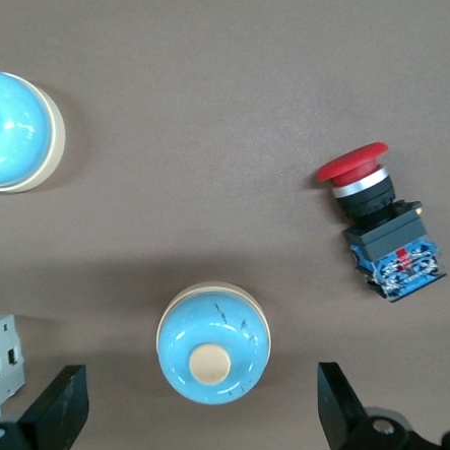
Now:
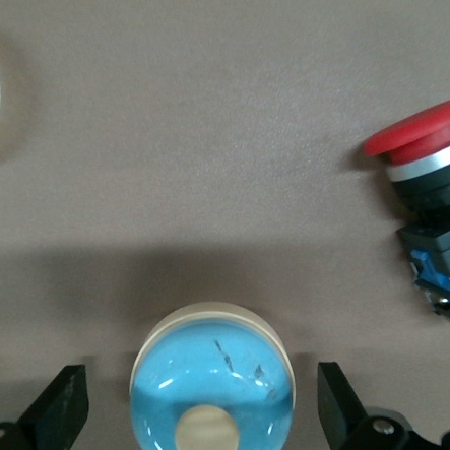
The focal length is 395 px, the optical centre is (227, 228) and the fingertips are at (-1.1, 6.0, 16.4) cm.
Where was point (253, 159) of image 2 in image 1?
[241, 181]
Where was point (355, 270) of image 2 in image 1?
[313, 259]
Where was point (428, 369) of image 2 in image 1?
[366, 329]
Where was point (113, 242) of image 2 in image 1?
[143, 239]
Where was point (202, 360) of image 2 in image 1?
[206, 316]
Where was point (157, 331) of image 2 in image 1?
[175, 300]
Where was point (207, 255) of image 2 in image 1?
[210, 248]
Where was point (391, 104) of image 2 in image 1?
[338, 142]
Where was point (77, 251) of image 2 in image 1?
[119, 246]
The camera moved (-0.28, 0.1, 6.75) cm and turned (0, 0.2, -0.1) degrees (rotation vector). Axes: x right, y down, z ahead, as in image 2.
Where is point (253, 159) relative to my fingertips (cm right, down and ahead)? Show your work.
Match in image 1: (241, 181)
Lens distortion: small
Corrected for the turn = (241, 181) rotated by (0, -0.2, 0.1) degrees = (240, 181)
Shift in y = 181 - 159 = 22 px
Pixels from centre = 181 - 228 = -47 px
Depth = (focal length · move down - pixels from centre · move ahead) / shift = (395 · 0.1 - (-47) · 6.75) / 22 = (39.5 - (-317.25)) / 22 = 356.75 / 22 = 16.2 cm
Right of the camera = (x - centre x) · depth / focal length = (253 - 227) · 16.2 / 395 = 1.1 cm
Down from the camera = (y - centre y) · depth / focal length = (159 - 228) · 16.2 / 395 = -2.8 cm
From the fingertips = (right, down, depth) - fingertips = (1.1, -2.8, 16.2) - (-1.1, 6.0, 16.4) = (2.2, -8.8, -0.2) cm
Between the fingers? no
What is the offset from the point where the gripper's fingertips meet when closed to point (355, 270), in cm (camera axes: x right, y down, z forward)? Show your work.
Match in image 1: (313, 259)
Lens distortion: small
Corrected for the turn = (313, 259) rotated by (0, -0.2, 0.1) degrees = (312, 259)
Shift in x = 312 - 355 = -43 px
Pixels from centre = 312 - 227 = 85 px
Depth = (focal length · move right - pixels from centre · move ahead) / shift = (395 · (-0.28) - 85 · 6.75) / (-43) = (-110.6 - 573.75) / (-43) = -684.35 / (-43) = 15.9 cm
Right of the camera = (x - centre x) · depth / focal length = (355 - 227) · 15.9 / 395 = 5.2 cm
Down from the camera = (y - centre y) · depth / focal length = (270 - 228) · 15.9 / 395 = 1.7 cm
From the fingertips = (right, down, depth) - fingertips = (5.2, 1.7, 15.9) - (-1.1, 6.0, 16.4) = (6.3, -4.3, -0.5) cm
Between the fingers? no
